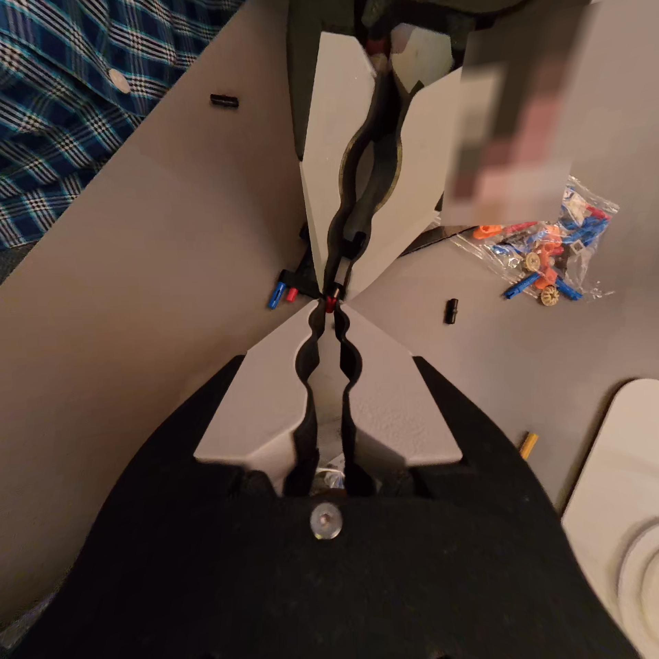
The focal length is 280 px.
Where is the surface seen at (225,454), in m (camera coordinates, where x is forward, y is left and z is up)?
(0.064, 0.024, -0.029)

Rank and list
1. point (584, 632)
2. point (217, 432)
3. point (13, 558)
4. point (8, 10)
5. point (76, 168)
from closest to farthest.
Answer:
point (584, 632) < point (217, 432) < point (8, 10) < point (13, 558) < point (76, 168)

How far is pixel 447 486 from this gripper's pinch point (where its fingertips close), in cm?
10.8

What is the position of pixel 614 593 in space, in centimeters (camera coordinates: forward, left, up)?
(16.8, -17.3, -16.0)

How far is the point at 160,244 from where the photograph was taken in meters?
0.165

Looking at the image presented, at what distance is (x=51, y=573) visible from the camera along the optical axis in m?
0.143

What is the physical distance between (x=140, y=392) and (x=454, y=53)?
0.204 metres

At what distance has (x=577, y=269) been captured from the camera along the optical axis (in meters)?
0.189

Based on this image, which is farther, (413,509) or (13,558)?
(13,558)

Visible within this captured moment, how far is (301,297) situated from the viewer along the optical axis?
0.560 feet

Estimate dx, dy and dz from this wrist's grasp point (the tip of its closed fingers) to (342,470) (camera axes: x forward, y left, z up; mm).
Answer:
(10, -7, -98)

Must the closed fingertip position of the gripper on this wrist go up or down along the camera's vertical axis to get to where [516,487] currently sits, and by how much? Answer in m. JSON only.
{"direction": "down", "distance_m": 0.048}

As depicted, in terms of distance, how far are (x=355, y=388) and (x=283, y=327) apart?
4.2 centimetres

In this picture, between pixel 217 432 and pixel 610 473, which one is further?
pixel 610 473

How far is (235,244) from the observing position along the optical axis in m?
0.169

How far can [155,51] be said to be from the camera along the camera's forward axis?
16.7 cm

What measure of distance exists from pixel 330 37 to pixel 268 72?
0.378ft

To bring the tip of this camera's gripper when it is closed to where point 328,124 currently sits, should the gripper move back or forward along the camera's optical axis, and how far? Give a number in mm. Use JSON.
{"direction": "back", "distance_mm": 43}

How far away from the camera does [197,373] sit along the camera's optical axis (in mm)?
160

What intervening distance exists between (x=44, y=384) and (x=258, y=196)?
0.527 ft

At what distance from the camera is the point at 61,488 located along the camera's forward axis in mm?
147

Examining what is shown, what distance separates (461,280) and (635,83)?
0.214 m

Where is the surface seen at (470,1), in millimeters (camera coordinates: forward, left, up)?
(79, -40, 94)

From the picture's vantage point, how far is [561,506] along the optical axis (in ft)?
0.570

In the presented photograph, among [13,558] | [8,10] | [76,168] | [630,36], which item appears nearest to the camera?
[8,10]

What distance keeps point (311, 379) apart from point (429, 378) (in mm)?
92
